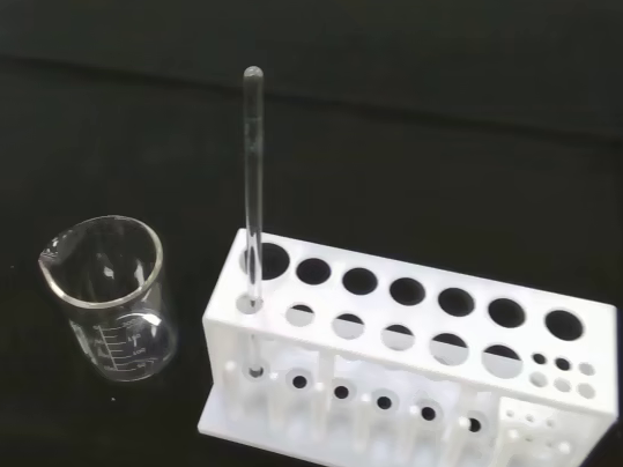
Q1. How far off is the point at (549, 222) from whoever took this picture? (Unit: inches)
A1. about 22in

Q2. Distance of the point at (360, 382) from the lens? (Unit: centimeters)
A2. about 47cm

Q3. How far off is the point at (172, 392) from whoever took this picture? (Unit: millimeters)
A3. about 467mm

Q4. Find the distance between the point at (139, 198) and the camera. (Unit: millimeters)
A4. about 577mm

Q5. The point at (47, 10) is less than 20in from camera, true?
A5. no

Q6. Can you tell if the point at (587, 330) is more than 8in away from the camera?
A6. yes

